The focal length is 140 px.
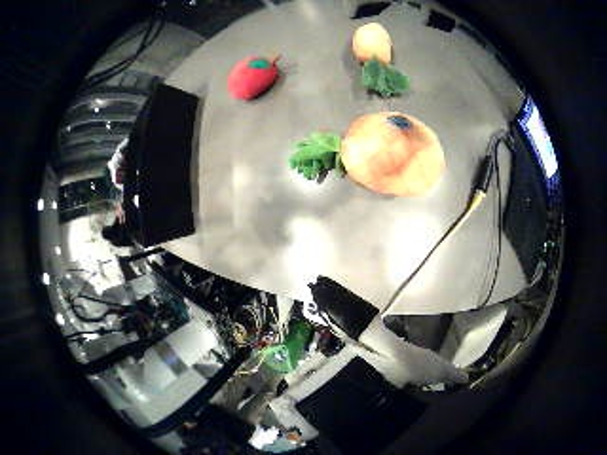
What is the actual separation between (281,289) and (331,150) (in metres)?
0.240

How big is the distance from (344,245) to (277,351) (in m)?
1.033

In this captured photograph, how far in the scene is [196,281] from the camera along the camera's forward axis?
1.271ft

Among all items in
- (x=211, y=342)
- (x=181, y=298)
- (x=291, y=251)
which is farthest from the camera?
(x=181, y=298)

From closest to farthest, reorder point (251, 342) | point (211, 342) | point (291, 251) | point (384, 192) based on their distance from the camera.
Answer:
point (384, 192) → point (291, 251) → point (211, 342) → point (251, 342)

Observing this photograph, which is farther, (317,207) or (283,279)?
(283,279)

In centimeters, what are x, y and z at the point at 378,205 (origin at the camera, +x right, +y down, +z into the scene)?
(10.4, -2.5, 17.7)

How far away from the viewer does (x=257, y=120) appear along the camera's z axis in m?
0.213

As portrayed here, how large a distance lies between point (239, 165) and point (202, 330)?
0.431m

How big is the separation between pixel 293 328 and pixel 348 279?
1057 mm

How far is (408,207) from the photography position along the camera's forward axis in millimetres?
163

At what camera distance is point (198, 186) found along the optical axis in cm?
29.0

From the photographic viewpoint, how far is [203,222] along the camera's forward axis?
301mm

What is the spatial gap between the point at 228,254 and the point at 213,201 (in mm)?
120

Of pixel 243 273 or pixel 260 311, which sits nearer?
pixel 243 273

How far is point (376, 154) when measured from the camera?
0.100 meters

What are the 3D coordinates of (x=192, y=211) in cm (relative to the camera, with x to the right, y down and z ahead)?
(-28.1, -3.4, 31.1)

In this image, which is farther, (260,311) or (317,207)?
(260,311)

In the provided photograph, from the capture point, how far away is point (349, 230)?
0.643 feet

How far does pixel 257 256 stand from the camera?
0.847 ft

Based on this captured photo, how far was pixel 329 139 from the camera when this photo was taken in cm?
14.1

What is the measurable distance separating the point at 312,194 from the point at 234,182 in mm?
153

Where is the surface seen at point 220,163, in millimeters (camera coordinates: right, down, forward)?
(-164, -124, 254)
